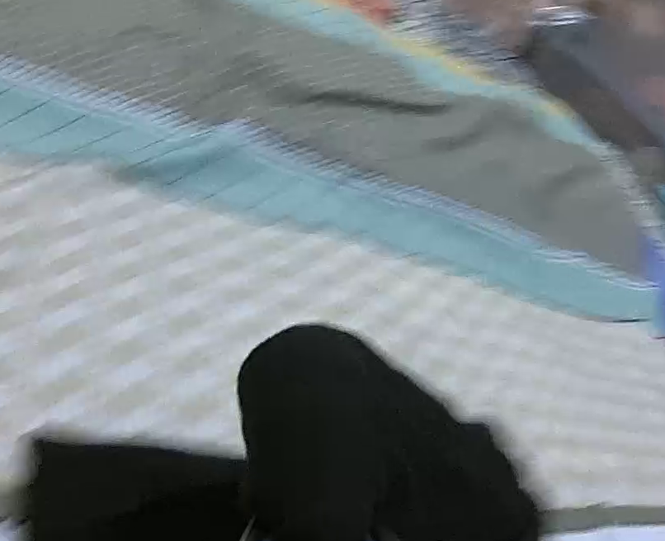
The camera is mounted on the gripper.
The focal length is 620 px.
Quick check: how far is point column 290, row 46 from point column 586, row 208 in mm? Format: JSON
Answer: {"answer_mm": 455}
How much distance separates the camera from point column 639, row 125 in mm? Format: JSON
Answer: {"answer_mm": 1122}
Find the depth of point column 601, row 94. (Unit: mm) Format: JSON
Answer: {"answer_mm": 1226}
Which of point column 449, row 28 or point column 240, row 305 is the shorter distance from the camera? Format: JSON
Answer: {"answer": "point column 240, row 305"}
